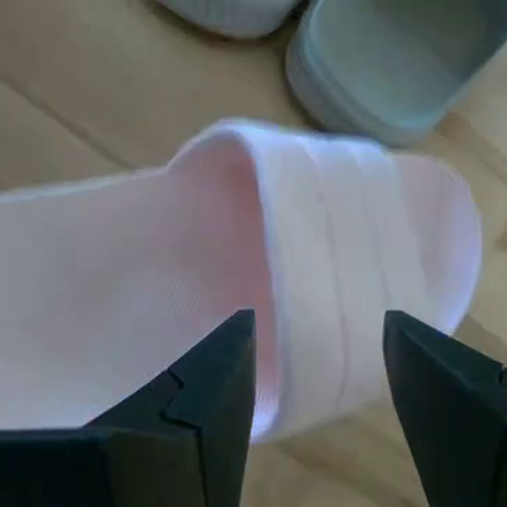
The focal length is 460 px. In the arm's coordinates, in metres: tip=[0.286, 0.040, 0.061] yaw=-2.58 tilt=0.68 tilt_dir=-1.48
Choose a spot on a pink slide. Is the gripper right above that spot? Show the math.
Pink slide: at (192, 282)
Spot straight below the gripper: (311, 334)
Error right in the picture ≈ -0.027 m
Error up in the picture ≈ 0.018 m
Picture right, in the arm's axes = (cos(yaw), sin(yaw)) = (cos(-2.58), sin(-2.58)) = (-0.846, -0.533)
Picture up, in the arm's axes = (-sin(yaw), cos(yaw)) = (0.533, -0.846)
Move = error right · picture right + error up · picture up = -0.027 · (-0.846, -0.533) + 0.018 · (0.533, -0.846) = (0.032, -0.001) m
New position = tip + move = (0.286, 0.040) + (0.032, -0.001) = (0.318, 0.039) m
Distance to move = √(0.032² + (-0.001)²) = 0.032 m
Lined up (within 0.02 m)? 0.032 ≥ 0.02, so no
